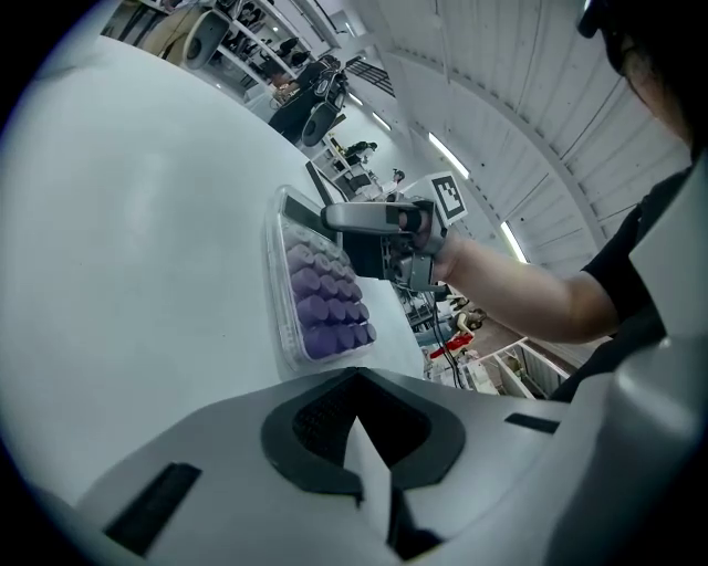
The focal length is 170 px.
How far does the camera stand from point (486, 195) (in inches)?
103.76

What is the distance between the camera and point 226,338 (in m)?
0.08

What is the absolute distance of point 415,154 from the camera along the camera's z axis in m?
3.82

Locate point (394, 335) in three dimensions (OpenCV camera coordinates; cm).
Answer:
(8.5, 10.8, 33.6)

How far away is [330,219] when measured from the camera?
0.14 m

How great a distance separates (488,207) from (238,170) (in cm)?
410.9

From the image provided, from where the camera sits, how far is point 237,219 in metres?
0.11

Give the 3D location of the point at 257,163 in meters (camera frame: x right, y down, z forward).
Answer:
(-0.120, -0.152, 0.165)

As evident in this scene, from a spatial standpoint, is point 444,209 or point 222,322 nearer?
point 222,322

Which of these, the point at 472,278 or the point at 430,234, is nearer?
the point at 430,234

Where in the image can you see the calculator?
[320, 297]

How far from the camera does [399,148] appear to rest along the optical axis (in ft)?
12.91

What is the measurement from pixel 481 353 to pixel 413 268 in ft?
14.87

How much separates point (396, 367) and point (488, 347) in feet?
14.93

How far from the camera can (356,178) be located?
4175mm

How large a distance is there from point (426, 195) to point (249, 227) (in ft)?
0.60

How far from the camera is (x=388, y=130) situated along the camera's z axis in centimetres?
405.5

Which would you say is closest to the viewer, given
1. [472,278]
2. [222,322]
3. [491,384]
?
[222,322]
